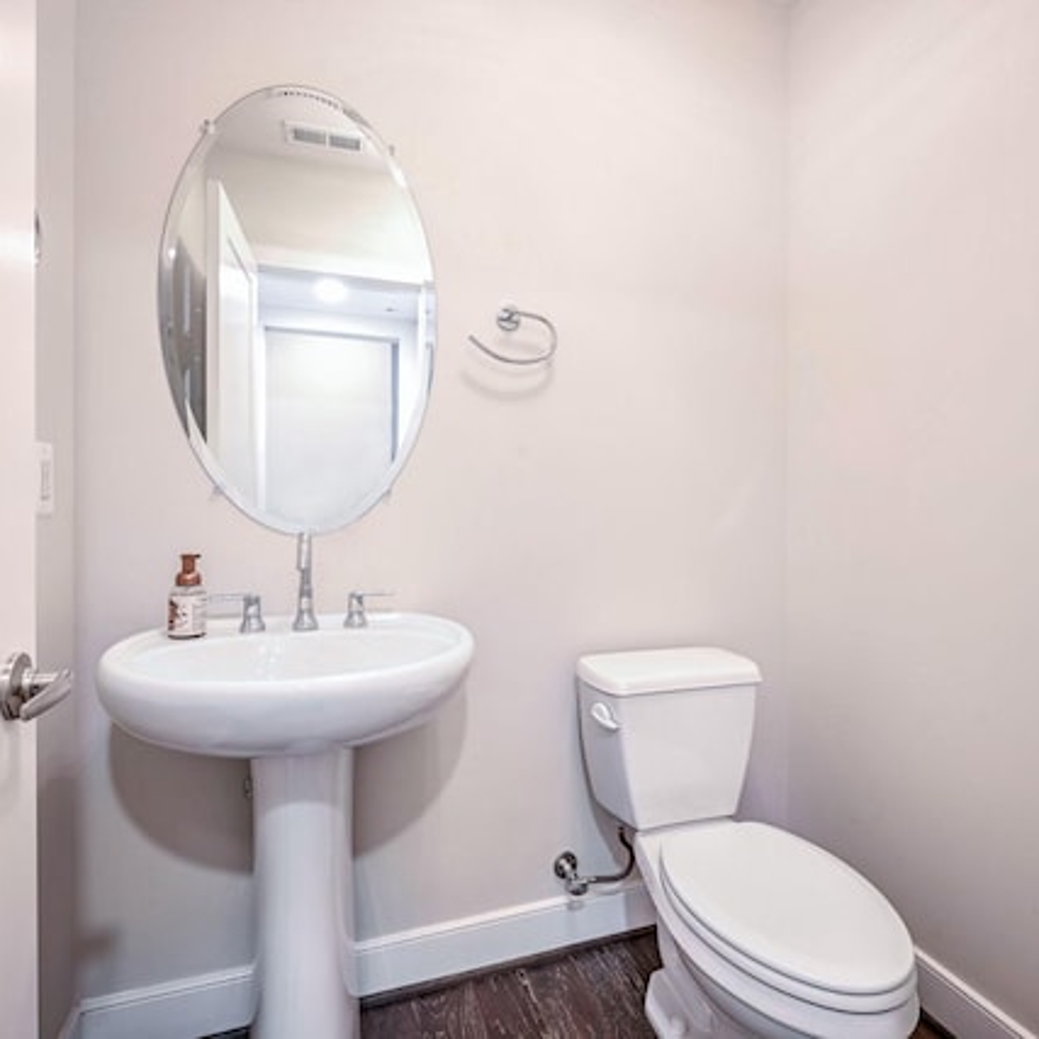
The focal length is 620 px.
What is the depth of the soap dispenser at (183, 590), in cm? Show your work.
Endpoints: (188, 552), (185, 639)
Physical size ≈ 16.0 cm
Apparent size = √((188 - 185)² + (639 - 552)²) = 87 px
Depth = focal length · physical size / apparent size = 620 · 16.0 / 87 = 114.0 cm
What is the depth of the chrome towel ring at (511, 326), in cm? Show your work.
Endpoints: (467, 337), (558, 337)
Physical size ≈ 21.3 cm
Apparent size = 558 - 467 = 91 px
Depth = focal length · physical size / apparent size = 620 · 21.3 / 91 = 145.1 cm
